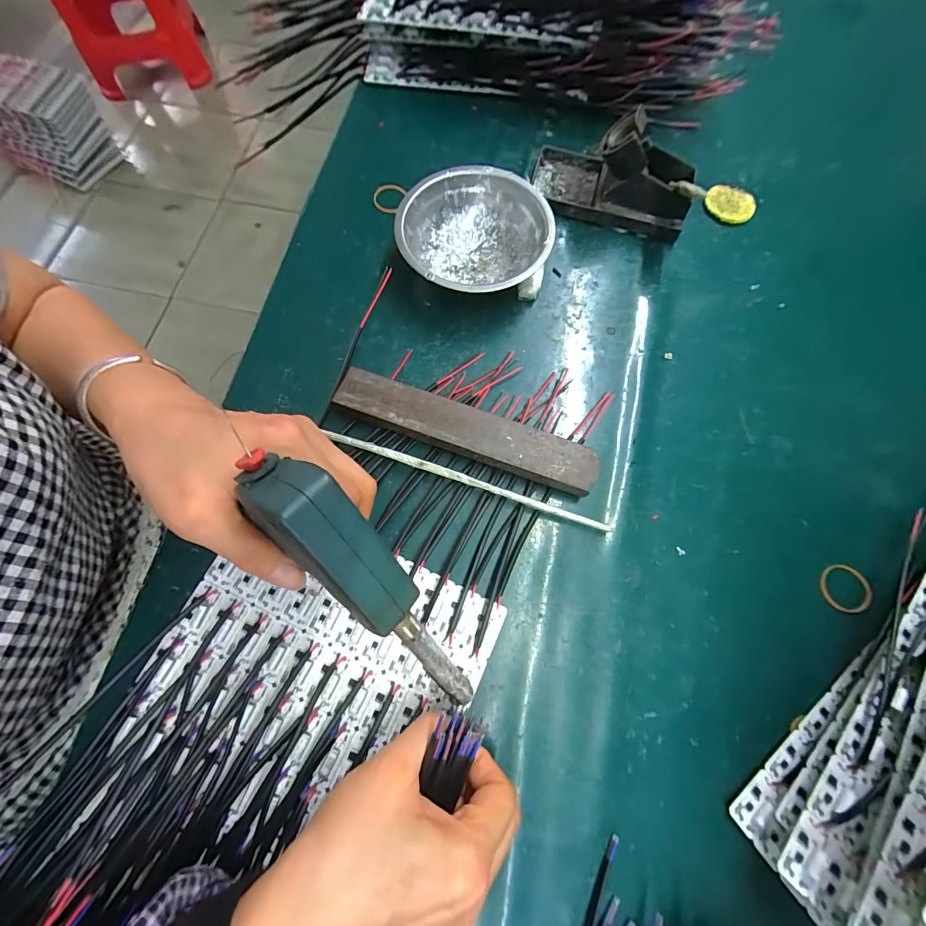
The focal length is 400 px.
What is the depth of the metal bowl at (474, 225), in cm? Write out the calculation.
Endpoints: (394, 233), (555, 233)
Real size ≈ 13.9 cm
Size in pixels = 555 - 394 = 161 px
Depth = focal length · real size / size in pixels = 400 · 13.9 / 161 = 34.5 cm
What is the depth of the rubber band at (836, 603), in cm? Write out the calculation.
Endpoints: (819, 590), (872, 590)
Real size ≈ 3.8 cm
Size in pixels = 872 - 819 = 53 px
Depth = focal length · real size / size in pixels = 400 · 3.8 / 53 = 28.7 cm
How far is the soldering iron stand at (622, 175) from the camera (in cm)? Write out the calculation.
Endpoints: (532, 175), (694, 175)
Real size ≈ 15.1 cm
Size in pixels = 694 - 532 = 162 px
Depth = focal length · real size / size in pixels = 400 · 15.1 / 162 = 37.3 cm
